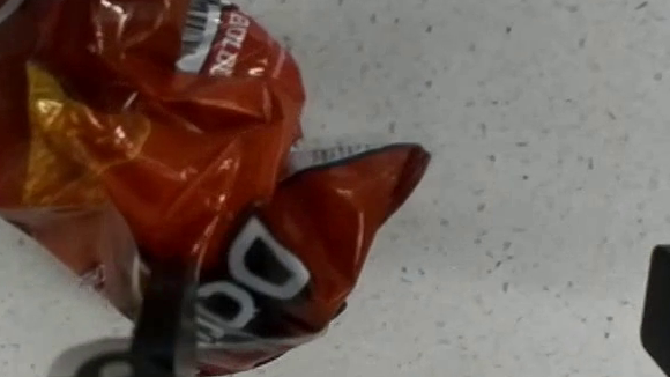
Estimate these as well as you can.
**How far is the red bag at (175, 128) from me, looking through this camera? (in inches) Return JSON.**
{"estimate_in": 8.1}

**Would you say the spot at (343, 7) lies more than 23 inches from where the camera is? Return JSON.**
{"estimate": false}

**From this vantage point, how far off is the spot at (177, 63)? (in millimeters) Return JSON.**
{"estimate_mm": 208}

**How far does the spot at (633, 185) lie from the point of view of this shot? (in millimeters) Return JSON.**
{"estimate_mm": 265}

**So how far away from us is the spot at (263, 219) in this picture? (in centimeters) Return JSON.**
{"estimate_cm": 19.3}

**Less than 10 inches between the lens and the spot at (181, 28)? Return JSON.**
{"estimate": true}

